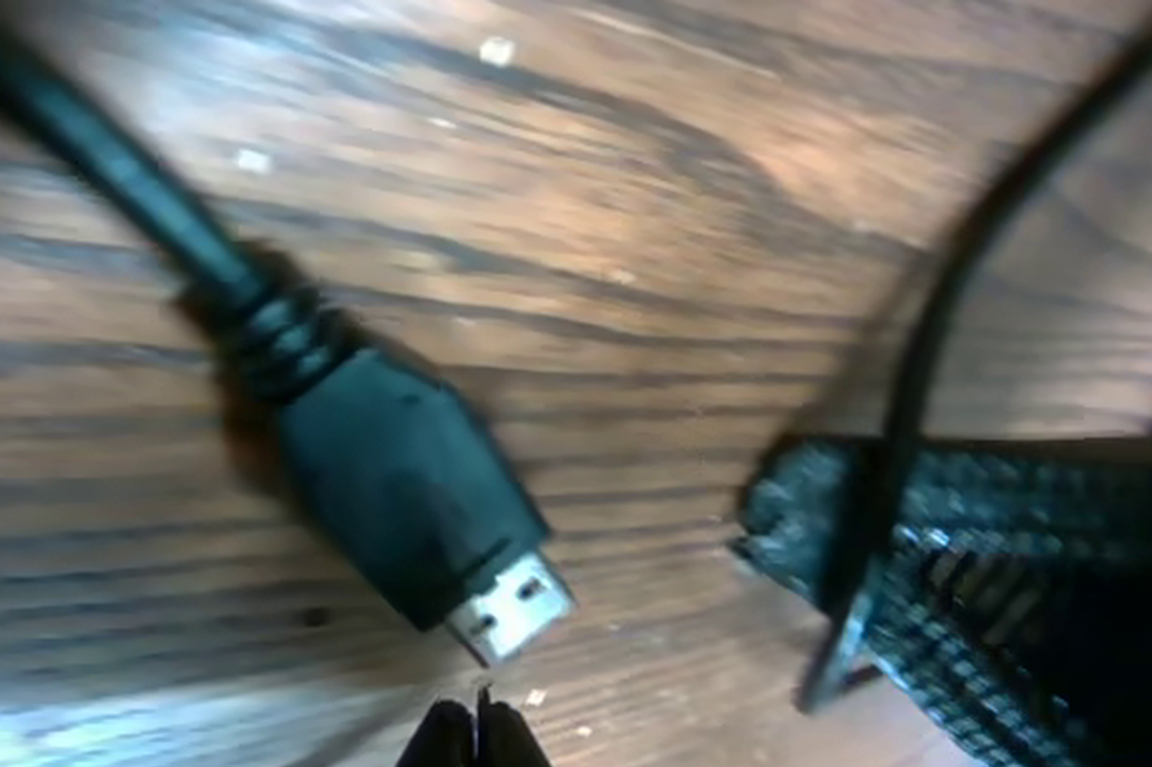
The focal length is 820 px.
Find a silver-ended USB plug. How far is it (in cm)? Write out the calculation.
Position in the image: (506, 614)
Endpoints: (466, 645), (555, 576)
Apparent span = sqrt((555 - 466)^2 + (645 - 576)^2) = 113 px
Actual span: about 1.2 cm
Depth = focal length * actual span / apparent span = 820 * 1.2 / 113 = 8.7 cm
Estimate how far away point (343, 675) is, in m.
0.09
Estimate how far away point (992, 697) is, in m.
0.12
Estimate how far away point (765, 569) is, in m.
0.12
